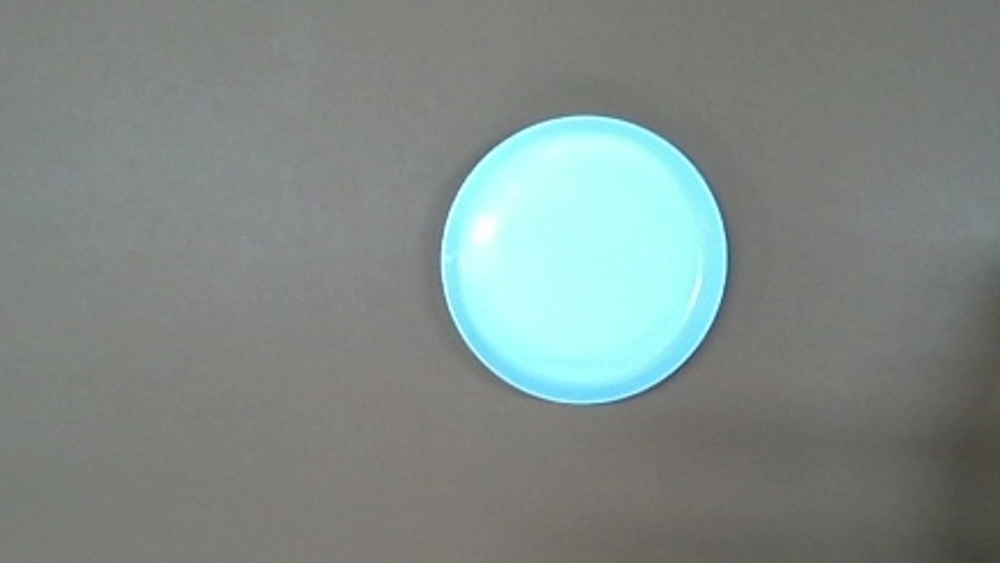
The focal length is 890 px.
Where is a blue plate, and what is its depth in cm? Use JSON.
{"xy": [584, 232], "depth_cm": 58.8}
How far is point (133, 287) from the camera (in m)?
0.603
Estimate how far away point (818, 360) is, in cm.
60.2
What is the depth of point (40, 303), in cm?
60.5
